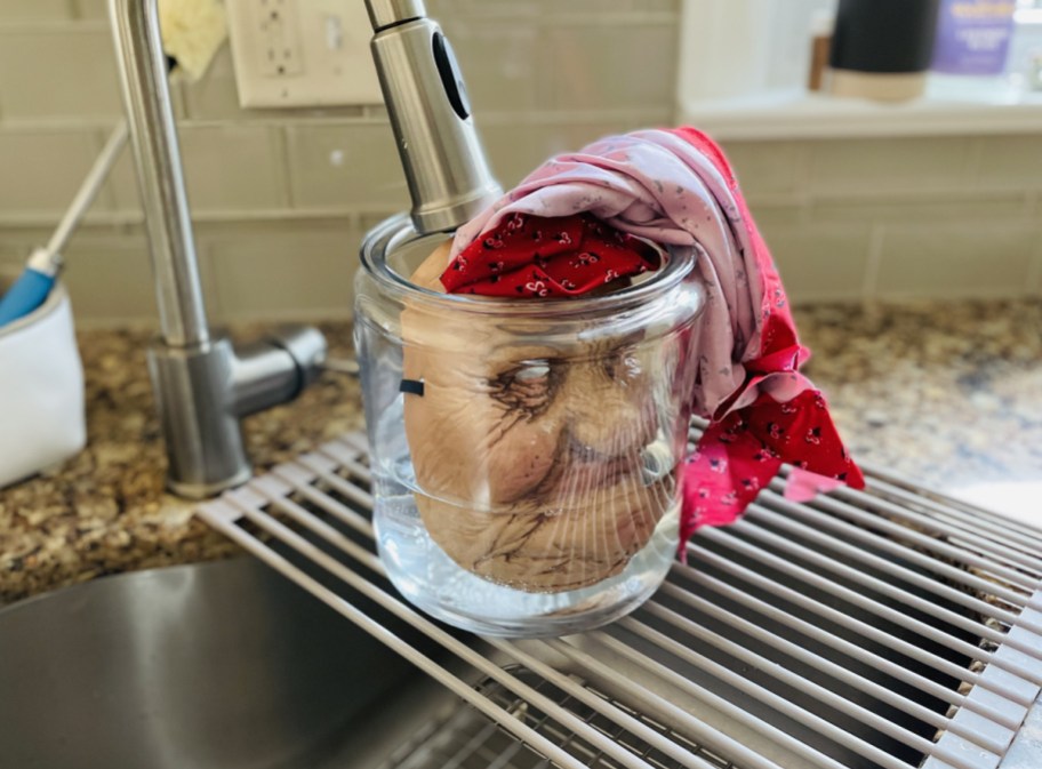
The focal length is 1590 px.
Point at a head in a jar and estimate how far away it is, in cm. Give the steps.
Position in the image: (536, 442)
Edges: (413, 278), (628, 559)
Apparent span = √((628 − 413)² + (559 − 278)²) = 354 px
Physical span ≈ 17.8 cm
Distance from the camera = focal length × physical span / apparent span = 1590 × 17.8 / 354 = 79.9 cm
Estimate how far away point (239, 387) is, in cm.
97.8
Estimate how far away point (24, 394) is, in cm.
96.0
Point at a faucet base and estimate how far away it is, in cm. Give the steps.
Position in the image: (224, 401)
Edges: (167, 486), (299, 326)
Apparent span = √((299 − 167)² + (486 − 326)²) = 207 px
Physical span ≈ 12.8 cm
Distance from the camera = focal length × physical span / apparent span = 1590 × 12.8 / 207 = 98.3 cm
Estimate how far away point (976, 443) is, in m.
1.03
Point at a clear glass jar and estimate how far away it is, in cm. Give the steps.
Position in the image: (523, 442)
Edges: (403, 216), (585, 627)
Apparent span = √((585 − 403)² + (627 − 216)²) = 449 px
Physical span ≈ 22.8 cm
Distance from the camera = focal length × physical span / apparent span = 1590 × 22.8 / 449 = 80.7 cm
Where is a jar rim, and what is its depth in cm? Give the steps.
Position in the image: (505, 305)
Edges: (363, 266), (676, 285)
Apparent span = √((676 − 363)² + (285 − 266)²) = 314 px
Physical span ≈ 15.6 cm
Distance from the camera = focal length × physical span / apparent span = 1590 × 15.6 / 314 = 79.0 cm
